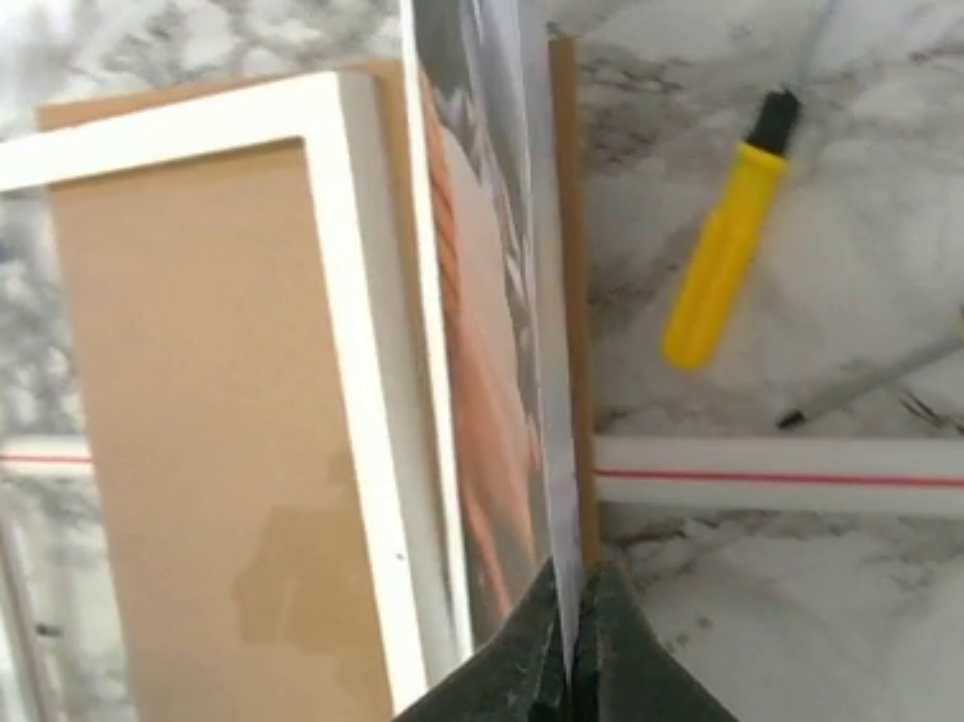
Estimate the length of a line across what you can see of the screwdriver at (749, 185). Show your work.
Physical size ≈ 12.5 cm
Endpoints: (679, 365), (814, 21)
Apparent size = √((814 - 679)² + (365 - 21)²) = 370 px
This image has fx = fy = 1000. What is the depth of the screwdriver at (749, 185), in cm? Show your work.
Depth = focal length × physical size / apparent size = 1000 × 12.5 / 370 = 33.8 cm
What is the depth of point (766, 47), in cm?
34.3
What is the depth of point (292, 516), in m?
0.448
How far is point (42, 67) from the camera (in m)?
0.538
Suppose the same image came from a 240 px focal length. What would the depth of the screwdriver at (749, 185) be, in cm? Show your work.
Depth = focal length × physical size / apparent size = 240 × 12.5 / 370 = 8.1 cm
